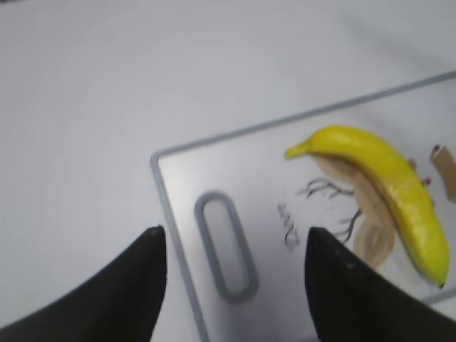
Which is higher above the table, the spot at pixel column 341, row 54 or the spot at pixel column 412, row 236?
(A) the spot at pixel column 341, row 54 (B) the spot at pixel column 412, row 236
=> (B)
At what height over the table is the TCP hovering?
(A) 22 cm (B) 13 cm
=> (A)
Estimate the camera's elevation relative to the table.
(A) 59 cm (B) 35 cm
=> (B)
